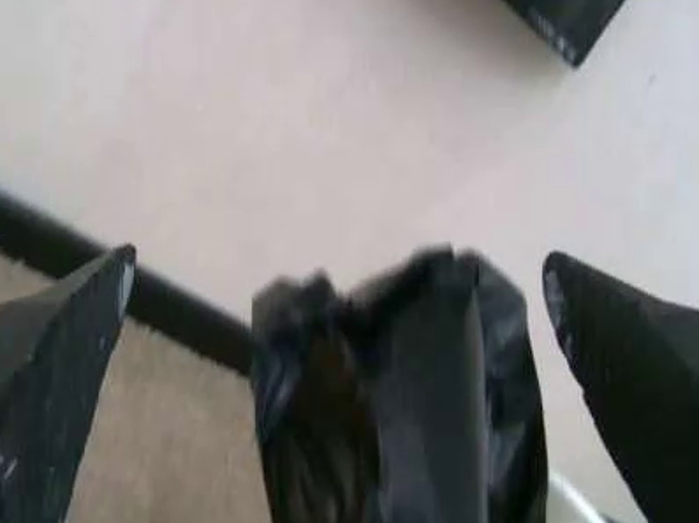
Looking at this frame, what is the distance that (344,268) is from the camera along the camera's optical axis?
2.039 feet

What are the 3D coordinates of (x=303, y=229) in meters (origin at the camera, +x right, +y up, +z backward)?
(-0.048, 0.024, -0.588)

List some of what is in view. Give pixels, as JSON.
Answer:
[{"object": "bag", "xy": [400, 448]}]

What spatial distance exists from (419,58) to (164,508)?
381 mm

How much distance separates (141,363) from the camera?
57.0cm

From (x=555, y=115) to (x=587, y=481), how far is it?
458mm

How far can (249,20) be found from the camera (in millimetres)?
487

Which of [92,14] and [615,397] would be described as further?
[92,14]

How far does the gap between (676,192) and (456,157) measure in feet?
0.831

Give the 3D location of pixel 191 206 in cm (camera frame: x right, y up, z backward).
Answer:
(-15.8, 4.0, -55.4)

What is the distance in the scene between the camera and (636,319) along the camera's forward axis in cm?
10.7

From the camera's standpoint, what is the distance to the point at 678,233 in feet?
2.212

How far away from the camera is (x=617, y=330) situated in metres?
0.111

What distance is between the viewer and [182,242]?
1.869 ft

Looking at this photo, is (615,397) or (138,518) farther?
(138,518)

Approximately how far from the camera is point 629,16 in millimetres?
552

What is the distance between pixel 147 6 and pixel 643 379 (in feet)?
1.505

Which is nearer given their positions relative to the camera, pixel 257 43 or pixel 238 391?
pixel 257 43
